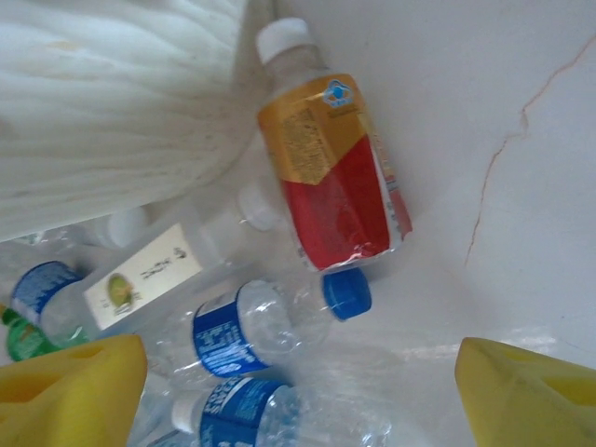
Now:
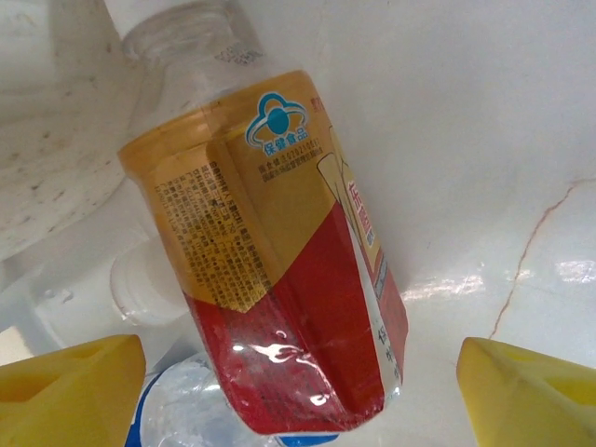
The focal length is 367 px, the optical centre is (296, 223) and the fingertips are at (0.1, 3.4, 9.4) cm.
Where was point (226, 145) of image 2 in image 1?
[314, 100]
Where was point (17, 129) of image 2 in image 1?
[212, 102]
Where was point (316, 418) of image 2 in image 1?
[352, 249]
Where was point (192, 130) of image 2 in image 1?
[298, 93]
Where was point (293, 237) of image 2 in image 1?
[343, 145]
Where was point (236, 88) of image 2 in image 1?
[318, 76]
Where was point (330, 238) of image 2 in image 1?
[361, 149]
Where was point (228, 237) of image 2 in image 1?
[311, 143]
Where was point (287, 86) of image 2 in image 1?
[342, 78]
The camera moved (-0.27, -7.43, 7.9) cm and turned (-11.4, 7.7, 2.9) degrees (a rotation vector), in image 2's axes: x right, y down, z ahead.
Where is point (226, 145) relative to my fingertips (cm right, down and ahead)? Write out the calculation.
In image 1: (314, 100)
Lens distortion: small
Without the rotation = (314, 100) rotated by (11.4, -7.7, -2.9) degrees = (255, 11)
Shift in y = 11 − 145 = -134 px
Pixels from centre = 11 − 223 = -212 px
Depth = (focal length × move down − pixels from centre × move ahead) / shift = (367 × (-7.43) − (-212) × 7.9) / (-134) = (-2726.81 − (-1674.8)) / (-134) = -1052.01 / (-134) = 7.9 cm
Right of the camera = (x − centre x) × depth / focal length = (226 − 296) × 7.9 / 367 = -1.5 cm
Down from the camera = (y − centre y) × depth / focal length = (145 − 223) × 7.9 / 367 = -1.7 cm
From the fingertips = (right, down, depth) − fingertips = (-1.5, -1.7, 7.9) − (0.1, 3.4, 9.4) = (-1.6, -5.1, -1.5) cm
Between the fingers? no
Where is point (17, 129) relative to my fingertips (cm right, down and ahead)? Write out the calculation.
In image 1: (212, 102)
Lens distortion: small
Without the rotation = (212, 102) rotated by (11.4, -7.7, -2.9) degrees = (138, 13)
Shift in x = 138 − 17 = 121 px
Pixels from centre = 138 − 296 = -158 px
Depth = (focal length × move right − pixels from centre × move ahead) / shift = (367 × (-0.27) − (-158) × 7.9) / 121 = (-99.09 − (-1248.2)) / 121 = 1149.11 / 121 = 9.5 cm
Right of the camera = (x − centre x) × depth / focal length = (17 − 296) × 9.5 / 367 = -7.2 cm
Down from the camera = (y − centre y) × depth / focal length = (129 − 223) × 9.5 / 367 = -2.4 cm
From the fingertips = (right, down, depth) − fingertips = (-7.2, -2.4, 9.5) − (0.1, 3.4, 9.4) = (-7.3, -5.8, 0.1) cm
Between the fingers? no
